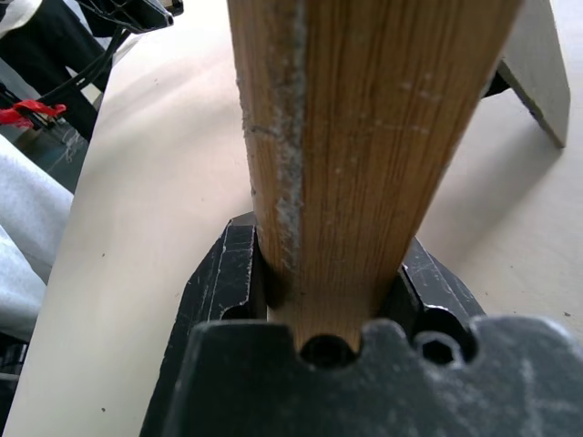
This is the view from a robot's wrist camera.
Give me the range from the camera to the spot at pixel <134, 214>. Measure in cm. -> The z-distance from the camera to the spot at pixel <134, 214> is 21.6 cm.
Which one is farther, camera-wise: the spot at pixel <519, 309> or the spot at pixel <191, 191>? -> Of the two, the spot at pixel <519, 309> and the spot at pixel <191, 191>, the farther is the spot at pixel <191, 191>.
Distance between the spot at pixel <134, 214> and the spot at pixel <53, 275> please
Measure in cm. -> The spot at pixel <53, 275> lies at a distance from the spot at pixel <134, 214> of about 6.3 cm.
